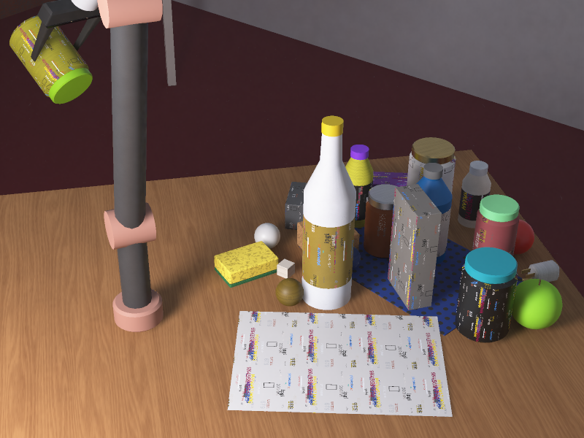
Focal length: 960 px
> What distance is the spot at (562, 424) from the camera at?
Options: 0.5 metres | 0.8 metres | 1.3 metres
1.3 metres
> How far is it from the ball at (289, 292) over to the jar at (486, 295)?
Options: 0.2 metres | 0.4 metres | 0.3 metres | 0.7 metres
0.3 metres
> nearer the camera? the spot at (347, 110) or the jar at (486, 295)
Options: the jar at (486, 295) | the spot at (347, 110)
the jar at (486, 295)
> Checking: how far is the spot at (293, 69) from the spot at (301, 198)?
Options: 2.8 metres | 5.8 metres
2.8 metres
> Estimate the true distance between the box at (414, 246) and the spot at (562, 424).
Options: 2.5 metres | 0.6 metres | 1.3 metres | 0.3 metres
0.3 metres
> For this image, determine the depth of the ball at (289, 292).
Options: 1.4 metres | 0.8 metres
1.4 metres
